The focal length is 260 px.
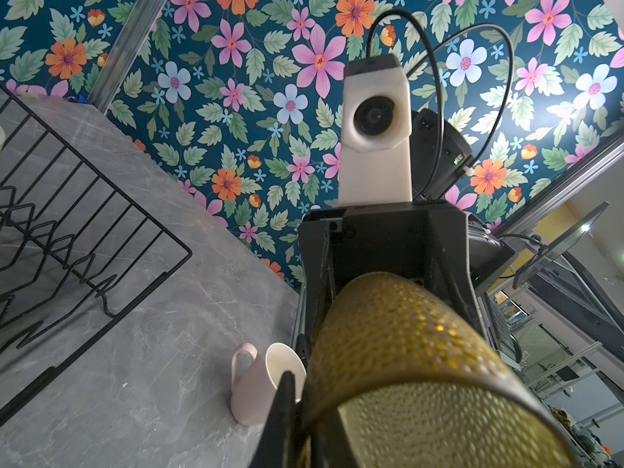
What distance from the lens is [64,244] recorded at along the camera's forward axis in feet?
1.215

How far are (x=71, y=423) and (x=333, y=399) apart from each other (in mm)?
344

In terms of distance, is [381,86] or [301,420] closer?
[301,420]

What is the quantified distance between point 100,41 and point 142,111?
14.7 cm

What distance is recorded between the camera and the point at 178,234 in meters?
0.578

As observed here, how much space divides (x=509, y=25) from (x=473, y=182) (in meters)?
0.330

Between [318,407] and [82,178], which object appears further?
[82,178]

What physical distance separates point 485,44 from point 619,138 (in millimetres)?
396

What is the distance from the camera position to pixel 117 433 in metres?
0.278

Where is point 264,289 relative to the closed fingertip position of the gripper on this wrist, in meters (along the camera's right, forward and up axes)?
(-0.124, 0.584, -0.085)

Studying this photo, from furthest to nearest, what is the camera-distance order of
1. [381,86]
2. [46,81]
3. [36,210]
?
1. [46,81]
2. [36,210]
3. [381,86]

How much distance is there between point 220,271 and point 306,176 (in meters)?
0.319

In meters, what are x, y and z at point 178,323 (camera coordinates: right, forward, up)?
(-0.221, 0.427, -0.138)

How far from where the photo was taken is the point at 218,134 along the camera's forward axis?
68.9 centimetres

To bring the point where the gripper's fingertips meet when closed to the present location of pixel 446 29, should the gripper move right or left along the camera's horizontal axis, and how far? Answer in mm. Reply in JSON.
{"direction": "right", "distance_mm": 310}

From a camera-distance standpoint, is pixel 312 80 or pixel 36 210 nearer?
pixel 36 210

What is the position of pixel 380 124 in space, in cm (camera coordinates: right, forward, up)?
(3.7, 14.5, 5.6)

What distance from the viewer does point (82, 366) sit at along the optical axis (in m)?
0.295

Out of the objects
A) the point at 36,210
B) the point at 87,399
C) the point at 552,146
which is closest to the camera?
the point at 87,399

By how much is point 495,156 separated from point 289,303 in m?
0.656

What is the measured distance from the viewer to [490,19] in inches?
23.54

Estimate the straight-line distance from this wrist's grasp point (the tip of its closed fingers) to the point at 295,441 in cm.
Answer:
2.7

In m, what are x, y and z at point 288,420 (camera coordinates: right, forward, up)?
(-0.007, 0.071, -0.048)

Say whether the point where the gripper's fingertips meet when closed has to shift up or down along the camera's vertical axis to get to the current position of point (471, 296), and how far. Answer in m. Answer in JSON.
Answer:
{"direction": "up", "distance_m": 0.026}

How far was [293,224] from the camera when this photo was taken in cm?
75.8

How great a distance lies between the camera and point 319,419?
66 millimetres

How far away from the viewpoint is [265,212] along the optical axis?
749mm
